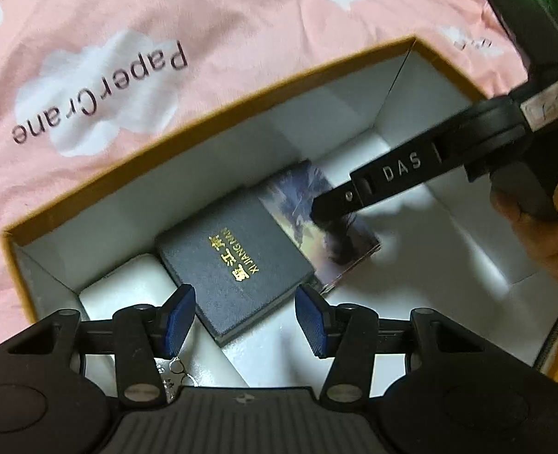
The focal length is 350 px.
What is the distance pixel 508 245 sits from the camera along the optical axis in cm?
23.2

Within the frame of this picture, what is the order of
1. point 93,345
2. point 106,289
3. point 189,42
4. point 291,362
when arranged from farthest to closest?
point 189,42, point 291,362, point 106,289, point 93,345

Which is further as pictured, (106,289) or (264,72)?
(264,72)

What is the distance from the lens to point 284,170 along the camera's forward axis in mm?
236

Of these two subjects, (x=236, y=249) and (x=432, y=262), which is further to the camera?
(x=432, y=262)

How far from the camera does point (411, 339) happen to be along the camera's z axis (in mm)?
90

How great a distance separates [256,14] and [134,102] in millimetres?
132

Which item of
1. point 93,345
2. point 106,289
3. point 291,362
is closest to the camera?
point 93,345

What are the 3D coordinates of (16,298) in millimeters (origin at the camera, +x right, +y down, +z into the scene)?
(-162, 48, 167)

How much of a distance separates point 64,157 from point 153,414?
23.8 cm

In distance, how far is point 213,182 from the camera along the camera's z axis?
18.7 centimetres

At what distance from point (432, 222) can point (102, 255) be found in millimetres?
243

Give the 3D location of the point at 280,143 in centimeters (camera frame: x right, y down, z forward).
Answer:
(0.1, -5.0, 20.3)

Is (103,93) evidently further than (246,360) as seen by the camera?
Yes

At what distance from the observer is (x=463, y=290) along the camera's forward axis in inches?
9.61

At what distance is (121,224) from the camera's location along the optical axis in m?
0.156

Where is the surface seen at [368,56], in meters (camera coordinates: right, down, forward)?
(0.057, -0.103, 0.189)

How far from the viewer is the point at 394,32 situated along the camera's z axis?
330mm

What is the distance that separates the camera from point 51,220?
0.379 ft

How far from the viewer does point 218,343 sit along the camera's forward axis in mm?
190

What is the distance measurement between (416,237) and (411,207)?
1.07 inches

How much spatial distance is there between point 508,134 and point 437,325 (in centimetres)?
7.7

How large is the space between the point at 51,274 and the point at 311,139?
0.180 m
